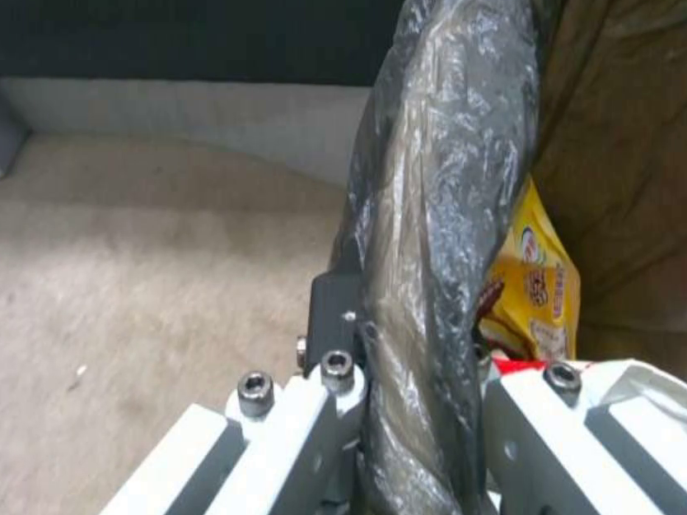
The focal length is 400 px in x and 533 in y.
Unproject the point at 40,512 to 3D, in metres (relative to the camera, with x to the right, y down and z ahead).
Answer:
(-0.347, 0.220, 0.438)

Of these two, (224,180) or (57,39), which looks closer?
(57,39)

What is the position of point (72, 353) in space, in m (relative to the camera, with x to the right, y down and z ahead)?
(-0.370, 0.098, 0.528)

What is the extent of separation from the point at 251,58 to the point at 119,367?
13.59 inches

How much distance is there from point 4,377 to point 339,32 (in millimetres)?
550

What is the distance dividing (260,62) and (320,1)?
0.09 m

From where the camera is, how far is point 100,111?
2.226ft

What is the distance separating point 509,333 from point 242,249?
422mm

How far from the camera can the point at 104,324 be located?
0.55 meters

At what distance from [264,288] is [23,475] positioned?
335 mm

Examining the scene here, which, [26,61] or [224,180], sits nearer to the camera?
[26,61]

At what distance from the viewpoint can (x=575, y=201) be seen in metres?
0.25

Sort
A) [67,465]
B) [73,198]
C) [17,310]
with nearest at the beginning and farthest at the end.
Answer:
[67,465]
[17,310]
[73,198]

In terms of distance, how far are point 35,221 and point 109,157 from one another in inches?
5.67

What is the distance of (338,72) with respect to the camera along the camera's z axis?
0.49m

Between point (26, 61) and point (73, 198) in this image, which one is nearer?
point (26, 61)

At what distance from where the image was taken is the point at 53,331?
0.54 metres

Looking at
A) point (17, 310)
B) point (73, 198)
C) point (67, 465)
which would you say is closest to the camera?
point (67, 465)

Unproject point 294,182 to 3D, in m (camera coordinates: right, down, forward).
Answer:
(-0.082, -0.093, 0.665)

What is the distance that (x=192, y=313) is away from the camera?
0.55 m

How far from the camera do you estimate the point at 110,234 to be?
62.3 centimetres

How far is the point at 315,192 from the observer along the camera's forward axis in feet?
2.15

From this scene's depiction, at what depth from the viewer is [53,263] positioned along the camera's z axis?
0.60 metres
